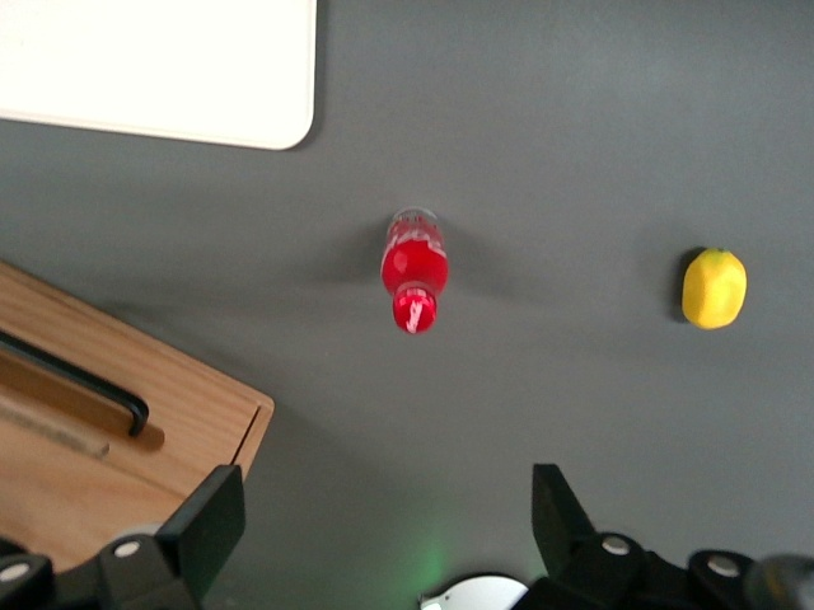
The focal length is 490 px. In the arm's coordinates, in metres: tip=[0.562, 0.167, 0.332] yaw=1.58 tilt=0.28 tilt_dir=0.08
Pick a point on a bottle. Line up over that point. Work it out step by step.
Bottle: at (416, 267)
Where the gripper would land: (393, 259)
Offset right in the picture ≈ 0.017 m
Offset up in the picture ≈ -0.001 m
Picture right, in the arm's axes = (cos(yaw), sin(yaw)) = (cos(1.58), sin(1.58)) = (-0.009, 1.000)
Picture up, in the arm's axes = (-sin(yaw), cos(yaw)) = (-1.000, -0.009)
Move = offset right × picture right + offset up × picture up = 0.017 × (-0.009, 1.000) + (-0.001) × (-1.000, -0.009) = (0.001, 0.017) m
Target = tip + move = (0.562, 0.167) + (0.001, 0.017) = (0.563, 0.184) m
Distance to move = √(0.001² + 0.017²) = 0.017 m
Lined up before the move (within 0.02 m)? 0.017 < 0.02, so yes
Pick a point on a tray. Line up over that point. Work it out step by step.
Tray: at (191, 76)
Where the gripper would land: (393, 259)
Offset right in the picture ≈ -0.166 m
Offset up in the picture ≈ 0.131 m
Picture right, in the arm's axes = (cos(yaw), sin(yaw)) = (cos(1.58), sin(1.58)) = (-0.009, 1.000)
Picture up, in the arm's axes = (-sin(yaw), cos(yaw)) = (-1.000, -0.009)
Move = offset right × picture right + offset up × picture up = -0.166 × (-0.009, 1.000) + 0.131 × (-1.000, -0.009) = (-0.130, -0.167) m
Target = tip + move = (0.562, 0.167) + (-0.130, -0.167) = (0.432, 0.000) m
Distance to move = √((-0.130)² + (-0.167)²) = 0.212 m
Lined up before the move (within 0.02 m)? 0.212 ≥ 0.02, so no
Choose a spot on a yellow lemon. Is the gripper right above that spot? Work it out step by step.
Yellow lemon: at (714, 287)
Where the gripper would land: (393, 259)
Offset right in the picture ≈ 0.296 m
Offset up in the picture ≈ -0.062 m
Picture right, in the arm's axes = (cos(yaw), sin(yaw)) = (cos(1.58), sin(1.58)) = (-0.009, 1.000)
Picture up, in the arm's axes = (-sin(yaw), cos(yaw)) = (-1.000, -0.009)
Move = offset right × picture right + offset up × picture up = 0.296 × (-0.009, 1.000) + (-0.062) × (-1.000, -0.009) = (0.059, 0.297) m
Target = tip + move = (0.562, 0.167) + (0.059, 0.297) = (0.621, 0.464) m
Distance to move = √(0.059² + 0.297²) = 0.303 m
Lined up (within 0.02 m)? 0.303 ≥ 0.02, so no
